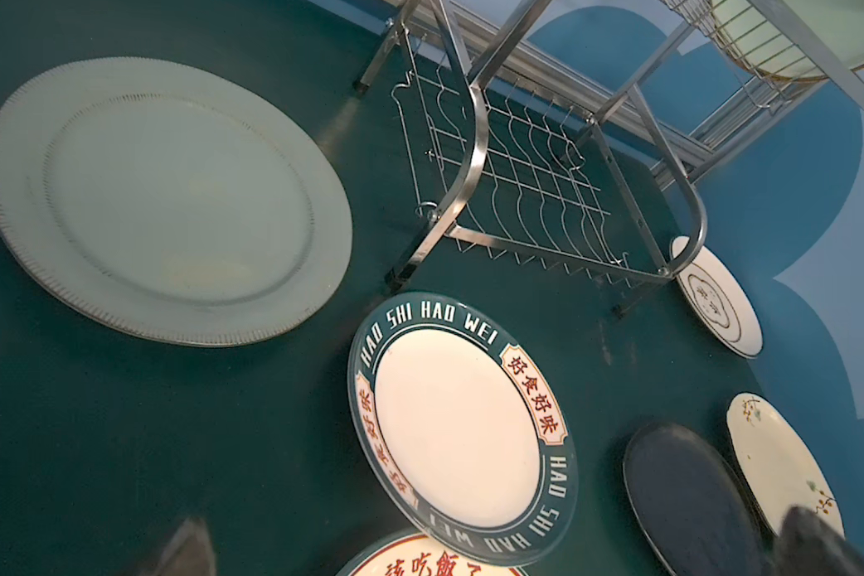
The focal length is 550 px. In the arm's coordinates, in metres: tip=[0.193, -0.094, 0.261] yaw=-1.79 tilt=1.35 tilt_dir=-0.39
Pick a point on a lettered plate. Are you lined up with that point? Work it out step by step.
Lettered plate: pixel (458, 420)
Where the gripper would land, going straight down: below the picture
Error right in the picture ≈ 0.152 m
Error up in the picture ≈ 0.177 m
Picture right, in the arm's axes = (cos(yaw), sin(yaw)) = (cos(-1.79), sin(-1.79)) = (-0.217, -0.976)
Picture up, in the arm's axes = (-sin(yaw), cos(yaw)) = (0.976, -0.217)
Move = error right × picture right + error up × picture up = 0.152 × (-0.217, -0.976) + 0.177 × (0.976, -0.217) = (0.140, -0.187) m
Target = tip + move = (0.193, -0.094) + (0.140, -0.187) = (0.333, -0.281) m
Distance to move = √(0.140² + (-0.187)²) = 0.234 m
Lined up (within 0.02 m)? 0.234 ≥ 0.02, so no
